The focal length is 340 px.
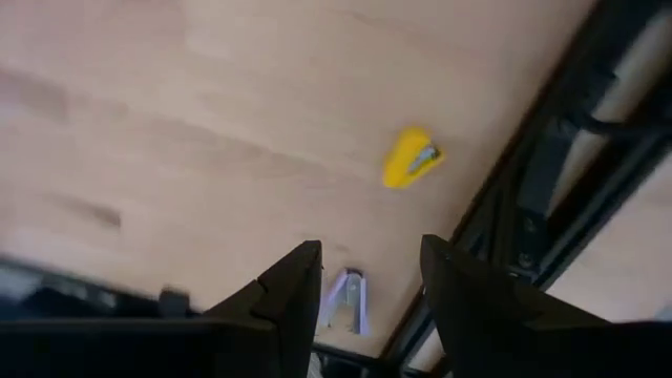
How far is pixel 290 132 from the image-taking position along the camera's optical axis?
0.737ft

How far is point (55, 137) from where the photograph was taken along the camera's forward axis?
0.826 ft

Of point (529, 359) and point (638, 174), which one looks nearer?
point (529, 359)

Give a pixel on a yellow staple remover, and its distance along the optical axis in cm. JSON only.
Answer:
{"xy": [413, 158], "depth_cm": 21.4}

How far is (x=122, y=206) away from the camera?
28.3 cm

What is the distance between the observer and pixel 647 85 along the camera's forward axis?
174mm

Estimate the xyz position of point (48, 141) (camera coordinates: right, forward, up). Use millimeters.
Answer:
(-219, 255, 38)

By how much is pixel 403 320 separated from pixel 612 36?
0.841ft

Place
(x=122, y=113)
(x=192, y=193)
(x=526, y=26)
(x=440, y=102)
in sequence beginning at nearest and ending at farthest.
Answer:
(x=526, y=26) → (x=440, y=102) → (x=122, y=113) → (x=192, y=193)

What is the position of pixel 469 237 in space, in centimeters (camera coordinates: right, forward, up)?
(9.2, 23.5, -3.2)

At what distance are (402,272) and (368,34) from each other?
0.185 metres

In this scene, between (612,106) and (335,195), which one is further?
(335,195)

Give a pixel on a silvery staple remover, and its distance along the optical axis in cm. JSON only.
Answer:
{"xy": [350, 299], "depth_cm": 29.5}

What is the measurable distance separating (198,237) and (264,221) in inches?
2.61

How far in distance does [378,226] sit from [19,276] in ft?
1.257

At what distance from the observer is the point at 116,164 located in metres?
0.259

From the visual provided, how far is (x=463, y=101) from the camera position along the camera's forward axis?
198mm

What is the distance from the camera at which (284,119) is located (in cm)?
22.0

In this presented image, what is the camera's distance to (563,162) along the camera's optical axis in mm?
180
